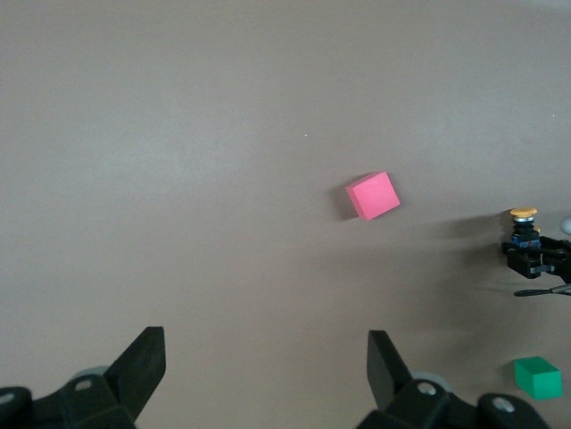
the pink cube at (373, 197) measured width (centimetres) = 6.7
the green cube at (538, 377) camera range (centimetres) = 59.8
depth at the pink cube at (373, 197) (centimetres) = 55.2
